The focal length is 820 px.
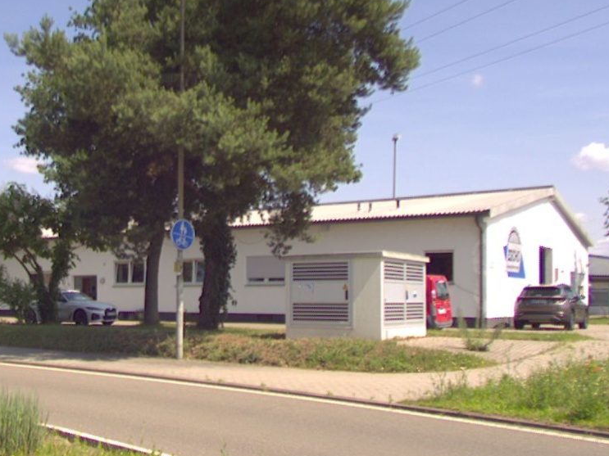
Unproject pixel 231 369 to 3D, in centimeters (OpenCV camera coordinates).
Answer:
(-129, 244, 1456)

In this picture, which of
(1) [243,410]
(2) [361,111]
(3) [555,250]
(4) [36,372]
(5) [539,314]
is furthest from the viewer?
(3) [555,250]

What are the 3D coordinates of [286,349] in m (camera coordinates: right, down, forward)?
(-0.34, 2.19, 15.45)

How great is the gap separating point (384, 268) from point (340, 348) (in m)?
2.30

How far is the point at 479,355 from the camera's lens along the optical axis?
49.0 ft

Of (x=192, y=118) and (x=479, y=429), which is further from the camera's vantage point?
(x=192, y=118)

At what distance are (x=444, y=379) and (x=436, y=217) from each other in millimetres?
19434

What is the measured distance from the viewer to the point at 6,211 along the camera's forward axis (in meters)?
27.4

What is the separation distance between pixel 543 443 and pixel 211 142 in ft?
29.7

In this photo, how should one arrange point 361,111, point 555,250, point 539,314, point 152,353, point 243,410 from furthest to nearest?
point 555,250
point 539,314
point 361,111
point 152,353
point 243,410

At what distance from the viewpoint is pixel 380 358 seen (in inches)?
566

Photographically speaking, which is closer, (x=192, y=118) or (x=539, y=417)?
(x=539, y=417)

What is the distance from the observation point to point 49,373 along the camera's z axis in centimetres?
1425

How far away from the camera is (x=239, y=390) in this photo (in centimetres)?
1201

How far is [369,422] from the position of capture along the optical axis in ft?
31.2

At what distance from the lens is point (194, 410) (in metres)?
10.2

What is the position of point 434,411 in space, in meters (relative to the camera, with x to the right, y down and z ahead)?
(1.48, 2.12, 10.20)

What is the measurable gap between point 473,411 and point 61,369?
26.2 ft

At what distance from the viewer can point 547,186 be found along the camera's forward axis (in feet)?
135

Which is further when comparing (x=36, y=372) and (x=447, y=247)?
(x=447, y=247)

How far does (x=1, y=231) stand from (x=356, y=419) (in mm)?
20832

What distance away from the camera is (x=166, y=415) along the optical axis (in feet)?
32.1

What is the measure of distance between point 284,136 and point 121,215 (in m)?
3.91
